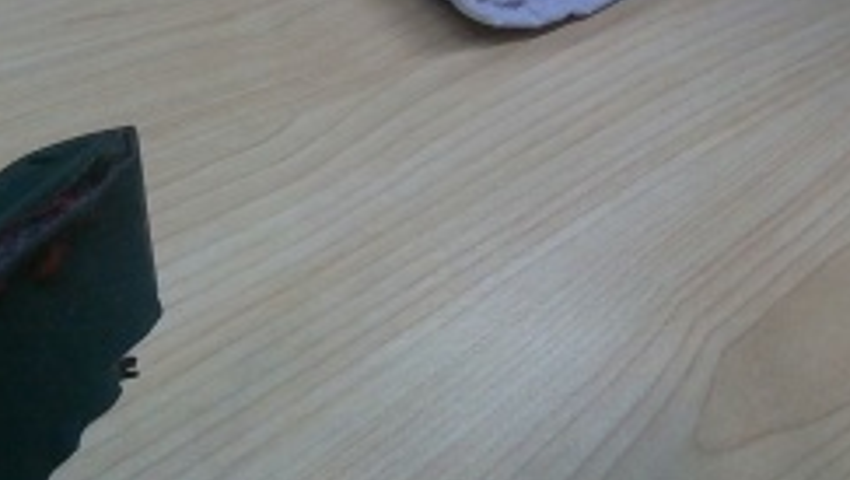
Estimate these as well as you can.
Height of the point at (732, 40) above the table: 0 mm
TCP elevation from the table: 54 mm
